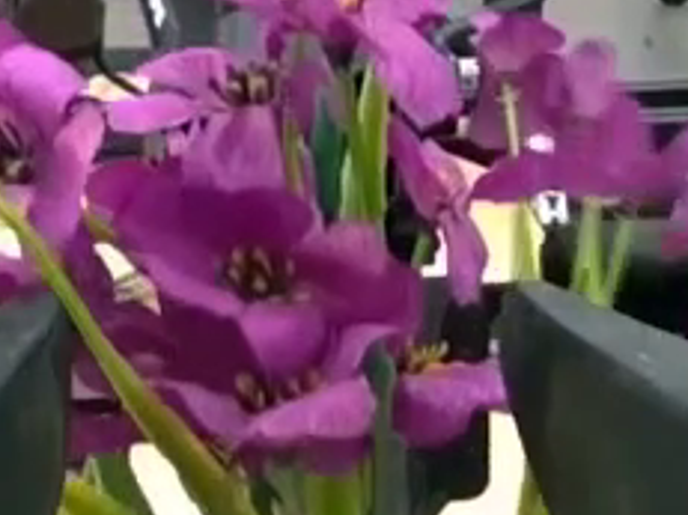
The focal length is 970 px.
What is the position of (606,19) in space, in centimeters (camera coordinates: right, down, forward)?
(82.1, -76.6, 318.1)

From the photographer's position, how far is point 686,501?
0.08 meters

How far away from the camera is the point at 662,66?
2900mm

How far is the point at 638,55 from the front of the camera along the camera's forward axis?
296.1 cm

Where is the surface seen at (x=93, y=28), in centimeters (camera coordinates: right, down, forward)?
(-18.7, -17.1, 69.2)

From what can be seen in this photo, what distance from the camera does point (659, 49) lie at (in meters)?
3.00

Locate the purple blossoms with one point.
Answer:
[275,224]

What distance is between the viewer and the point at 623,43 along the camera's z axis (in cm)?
302.5

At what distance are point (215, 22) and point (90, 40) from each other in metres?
0.36

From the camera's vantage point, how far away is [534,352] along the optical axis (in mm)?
101

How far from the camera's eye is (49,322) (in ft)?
0.31

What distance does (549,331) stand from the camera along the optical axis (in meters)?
0.10

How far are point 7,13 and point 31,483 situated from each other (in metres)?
0.64
